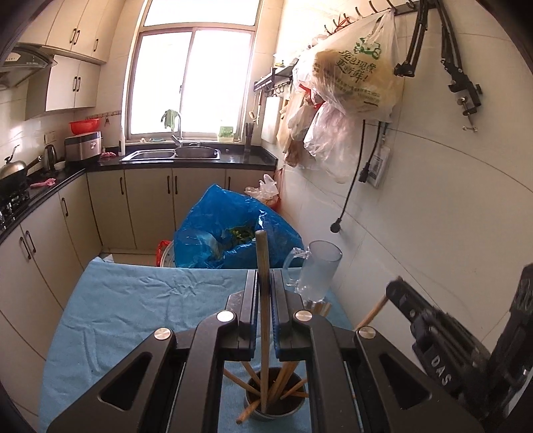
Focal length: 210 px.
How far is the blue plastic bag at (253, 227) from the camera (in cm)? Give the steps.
Physical size ≈ 41.5 cm
Opposite edges: (181, 226), (292, 228)
Size in pixels = √((292 − 181)² + (228 − 226)²) = 111 px
Depth = focal length × physical size ÷ size in pixels = 210 × 41.5 ÷ 111 = 78.5 cm
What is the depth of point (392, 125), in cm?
41.7
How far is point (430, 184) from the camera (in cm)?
33.0
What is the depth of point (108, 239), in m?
1.356
